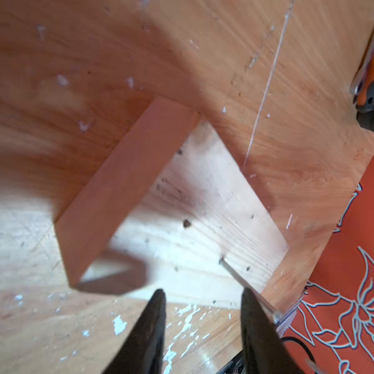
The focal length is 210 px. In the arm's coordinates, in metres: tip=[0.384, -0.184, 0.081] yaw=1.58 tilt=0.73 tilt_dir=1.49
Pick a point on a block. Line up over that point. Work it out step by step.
Block: pixel (201, 201)
Going straight down, the gripper lands at: (175, 267)
Offset right in the picture: about 0.018 m
Offset up in the picture: about 0.031 m
Picture right, in the arm's axes = (cos(yaw), sin(yaw)) = (cos(1.58), sin(1.58)) = (-0.009, 1.000)
Picture up, in the arm's axes = (-sin(yaw), cos(yaw)) = (-1.000, -0.009)
Move = offset right * picture right + offset up * picture up = 0.018 * (-0.009, 1.000) + 0.031 * (-1.000, -0.009) = (-0.031, 0.018) m
Target = tip + move = (0.384, -0.184) + (-0.031, 0.018) = (0.353, -0.166) m
Distance to move = sqrt((-0.031)^2 + 0.018^2) = 0.036 m
Lined up before the move (within 0.02 m)? 0.036 >= 0.02, so no
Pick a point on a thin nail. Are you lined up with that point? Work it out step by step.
Thin nail: pixel (238, 276)
Going straight down, the gripper lands at: (175, 267)
Offset right in the picture: about 0.050 m
Offset up in the picture: about -0.046 m
Picture right, in the arm's axes = (cos(yaw), sin(yaw)) = (cos(1.58), sin(1.58)) = (-0.009, 1.000)
Picture up, in the arm's axes = (-sin(yaw), cos(yaw)) = (-1.000, -0.009)
Move = offset right * picture right + offset up * picture up = 0.050 * (-0.009, 1.000) + (-0.046) * (-1.000, -0.009) = (0.046, 0.050) m
Target = tip + move = (0.384, -0.184) + (0.046, 0.050) = (0.430, -0.134) m
Distance to move = sqrt(0.046^2 + 0.050^2) = 0.068 m
Lined up (within 0.02 m)? 0.068 >= 0.02, so no
